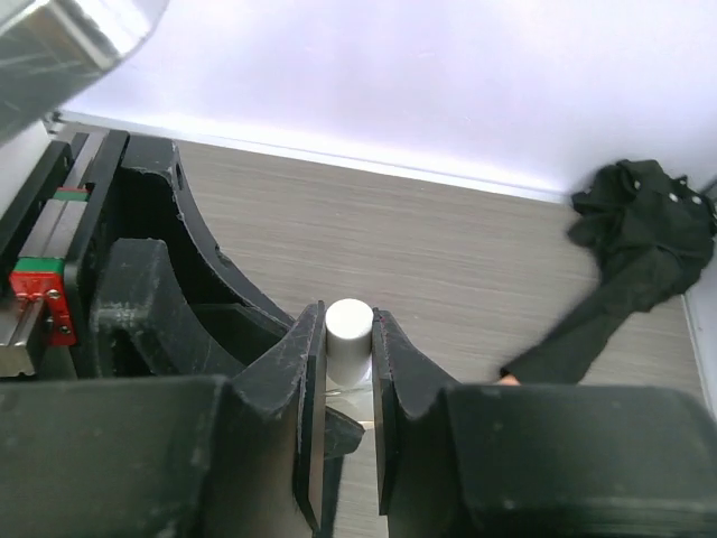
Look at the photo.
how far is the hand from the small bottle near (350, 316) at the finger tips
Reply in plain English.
From the end effector fingertips to the small bottle near (350, 316) it is 0.4 in.

